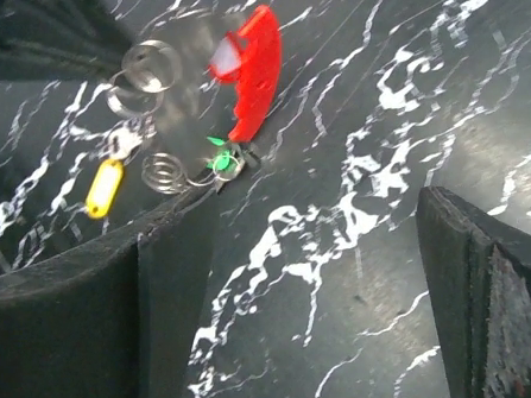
Which way should the camera pan to bring the yellow key at (108,177) to the middle of the frame: right or left?
Answer: left
If the robot turned its wrist camera as little as possible so that the yellow key at (108,177) ended up dead centre, would it turn right or left?
Answer: left
